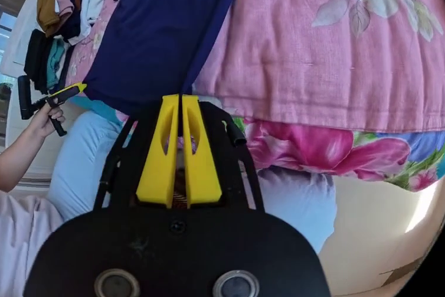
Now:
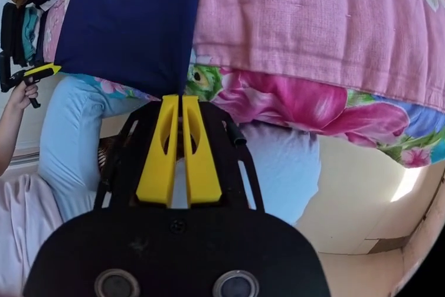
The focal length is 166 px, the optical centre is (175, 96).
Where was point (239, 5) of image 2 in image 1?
[262, 65]
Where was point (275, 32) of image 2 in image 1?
[291, 88]
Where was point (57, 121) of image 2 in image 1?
[73, 153]
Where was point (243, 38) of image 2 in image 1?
[265, 93]
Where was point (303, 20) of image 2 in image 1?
[315, 77]
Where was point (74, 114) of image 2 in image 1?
[91, 148]
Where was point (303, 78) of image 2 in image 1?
[315, 126]
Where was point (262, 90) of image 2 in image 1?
[281, 138]
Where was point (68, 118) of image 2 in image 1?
[85, 151]
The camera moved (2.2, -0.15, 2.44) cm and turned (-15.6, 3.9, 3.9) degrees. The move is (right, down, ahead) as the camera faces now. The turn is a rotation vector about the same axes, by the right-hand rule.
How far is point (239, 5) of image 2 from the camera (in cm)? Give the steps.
In image 1: (262, 65)
Lens distortion: too large to triangulate
Depth ≈ 13.6 cm
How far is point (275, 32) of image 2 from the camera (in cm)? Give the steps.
In image 1: (291, 88)
Lens distortion: too large to triangulate
Depth ≈ 12.1 cm
